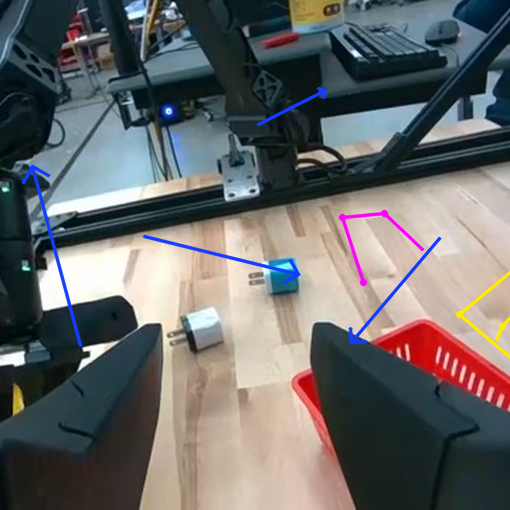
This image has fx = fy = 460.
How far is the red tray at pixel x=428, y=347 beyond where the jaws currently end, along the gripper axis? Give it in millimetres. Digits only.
181

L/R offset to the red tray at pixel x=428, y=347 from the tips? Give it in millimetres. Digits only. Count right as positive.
+149

